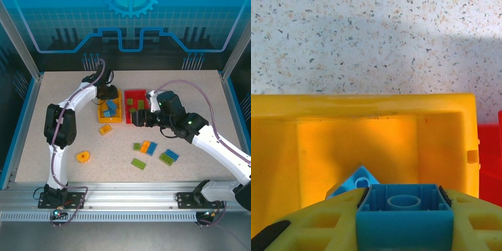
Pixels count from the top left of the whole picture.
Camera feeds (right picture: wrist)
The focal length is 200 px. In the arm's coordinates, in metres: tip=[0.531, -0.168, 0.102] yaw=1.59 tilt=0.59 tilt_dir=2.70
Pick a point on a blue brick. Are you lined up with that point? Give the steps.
Blue brick: at (404, 225)
Going straight down, the gripper lands at: (404, 199)
Gap right in the image ≈ -0.008 m
Gap up in the image ≈ 0.001 m
Image right, in the arm's axes = (cos(yaw), sin(yaw)) = (cos(1.59), sin(1.59)) = (-0.019, 1.000)
Image up, in the arm's axes = (-sin(yaw), cos(yaw)) = (-1.000, -0.019)
Move = gap right × image right + gap up × image up = -0.008 × (-0.019, 1.000) + 0.001 × (-1.000, -0.019) = (-0.001, -0.008) m
Goal = tip + move = (0.531, -0.168) + (-0.001, -0.008) = (0.530, -0.176) m
Distance to move = √((-0.001)² + (-0.008)²) = 0.008 m
Lined up (within 0.02 m)? 0.008 < 0.02, so yes
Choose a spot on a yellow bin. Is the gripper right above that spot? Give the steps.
Yellow bin: at (355, 102)
Going straight down, the gripper lands at: (404, 199)
Gap right in the image ≈ -0.022 m
Gap up in the image ≈ 0.044 m
Image right, in the arm's axes = (cos(yaw), sin(yaw)) = (cos(1.59), sin(1.59)) = (-0.019, 1.000)
Image up, in the arm's axes = (-sin(yaw), cos(yaw)) = (-1.000, -0.019)
Move = gap right × image right + gap up × image up = -0.022 × (-0.019, 1.000) + 0.044 × (-1.000, -0.019) = (-0.044, -0.023) m
Goal = tip + move = (0.531, -0.168) + (-0.044, -0.023) = (0.487, -0.191) m
Distance to move = √((-0.044)² + (-0.023)²) = 0.050 m
Lined up (within 0.02 m)? 0.050 ≥ 0.02, so no
